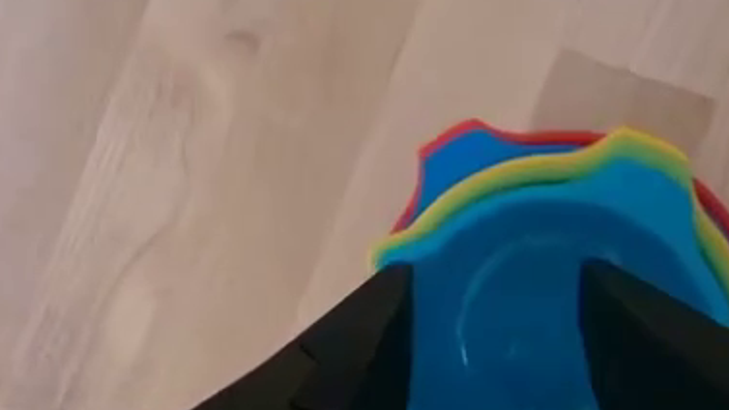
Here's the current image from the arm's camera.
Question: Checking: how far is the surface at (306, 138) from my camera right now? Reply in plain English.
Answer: Somewhere near 20.6 cm.

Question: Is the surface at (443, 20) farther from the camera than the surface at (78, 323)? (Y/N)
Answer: N

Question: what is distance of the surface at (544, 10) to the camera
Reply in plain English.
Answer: Estimated at 18.3 cm.

